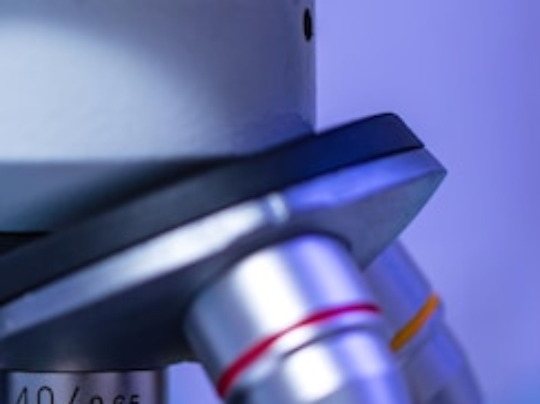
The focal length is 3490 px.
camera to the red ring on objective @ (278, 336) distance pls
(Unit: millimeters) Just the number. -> 425
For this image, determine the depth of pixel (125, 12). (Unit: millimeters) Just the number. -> 435
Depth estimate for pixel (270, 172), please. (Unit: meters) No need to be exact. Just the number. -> 0.43
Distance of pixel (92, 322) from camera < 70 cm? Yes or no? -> Yes.
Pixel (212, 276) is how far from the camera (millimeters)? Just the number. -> 433
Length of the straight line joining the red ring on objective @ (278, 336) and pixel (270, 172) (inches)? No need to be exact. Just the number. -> 1
